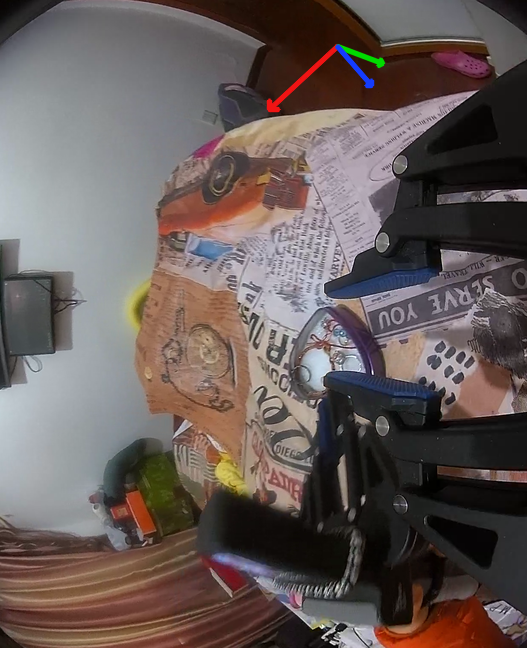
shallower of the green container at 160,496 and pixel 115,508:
pixel 115,508
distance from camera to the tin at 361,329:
24.3cm
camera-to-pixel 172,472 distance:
144.9cm
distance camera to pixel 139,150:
106.9cm
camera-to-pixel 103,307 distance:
121.6cm
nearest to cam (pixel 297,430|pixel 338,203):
pixel 338,203
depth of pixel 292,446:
34.2cm
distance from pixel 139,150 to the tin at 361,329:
145.7cm
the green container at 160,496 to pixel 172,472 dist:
21.1cm
